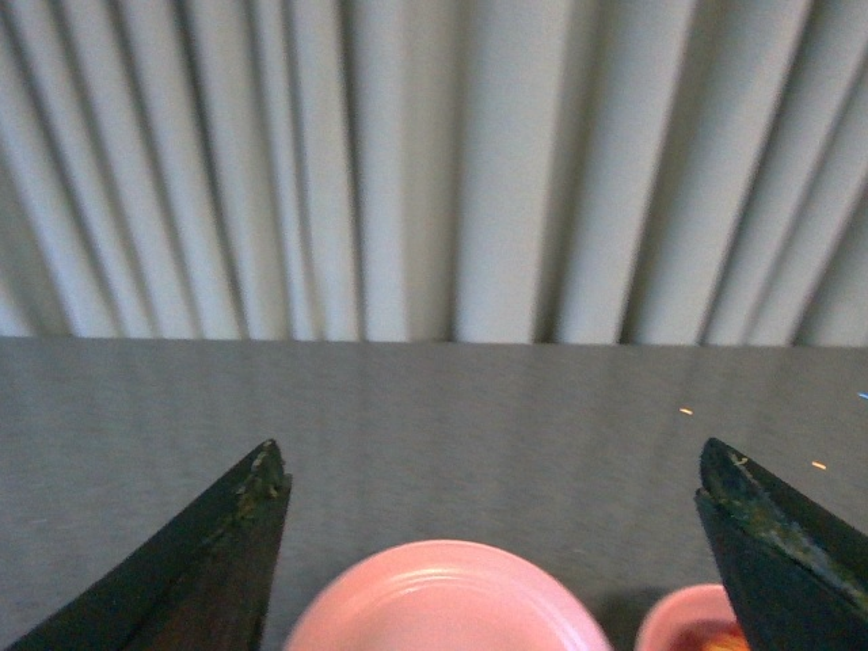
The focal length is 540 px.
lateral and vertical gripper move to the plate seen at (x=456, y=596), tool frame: right: 0.7 cm / down: 26.9 cm
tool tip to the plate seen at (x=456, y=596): 30.8 cm
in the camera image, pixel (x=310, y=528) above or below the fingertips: below
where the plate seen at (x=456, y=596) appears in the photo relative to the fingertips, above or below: below
